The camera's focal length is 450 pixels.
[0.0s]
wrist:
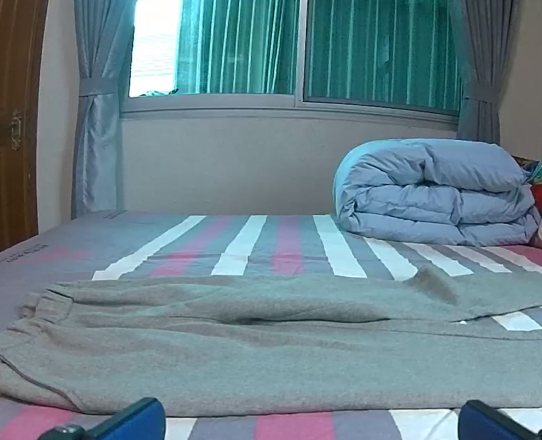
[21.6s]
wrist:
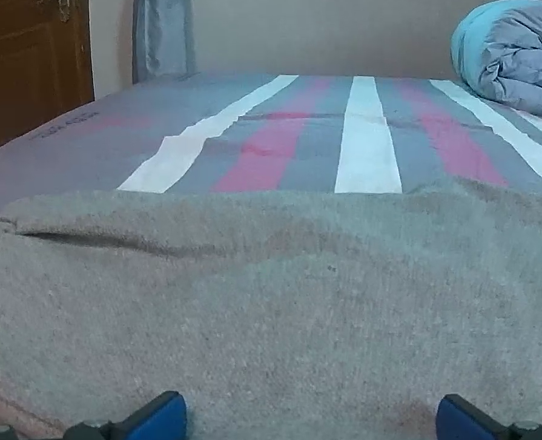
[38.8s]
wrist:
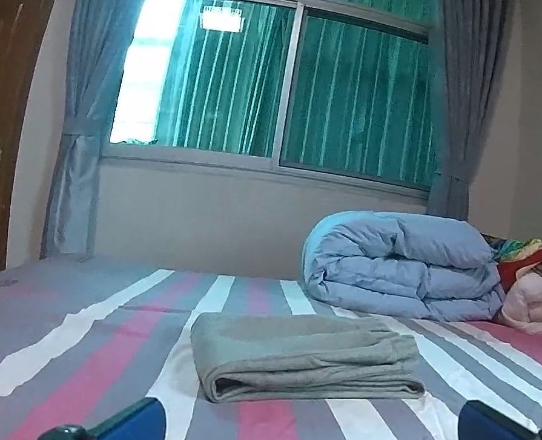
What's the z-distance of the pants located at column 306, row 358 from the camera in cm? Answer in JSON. {"value_cm": 49.1}
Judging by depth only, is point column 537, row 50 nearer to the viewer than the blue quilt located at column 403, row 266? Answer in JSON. {"value": false}
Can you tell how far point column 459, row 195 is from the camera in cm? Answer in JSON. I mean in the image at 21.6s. {"value_cm": 28.0}
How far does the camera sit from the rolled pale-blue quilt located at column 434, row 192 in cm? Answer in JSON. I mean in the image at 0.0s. {"value_cm": 109.6}
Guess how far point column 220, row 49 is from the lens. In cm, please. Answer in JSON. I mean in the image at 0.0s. {"value_cm": 198.6}
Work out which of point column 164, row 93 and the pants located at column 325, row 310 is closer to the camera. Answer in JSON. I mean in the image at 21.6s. {"value": "pants located at column 325, row 310"}
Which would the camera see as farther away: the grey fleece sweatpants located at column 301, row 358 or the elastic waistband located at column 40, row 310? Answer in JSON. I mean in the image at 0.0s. {"value": "elastic waistband"}
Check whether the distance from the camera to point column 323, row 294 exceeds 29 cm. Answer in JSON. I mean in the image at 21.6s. {"value": false}
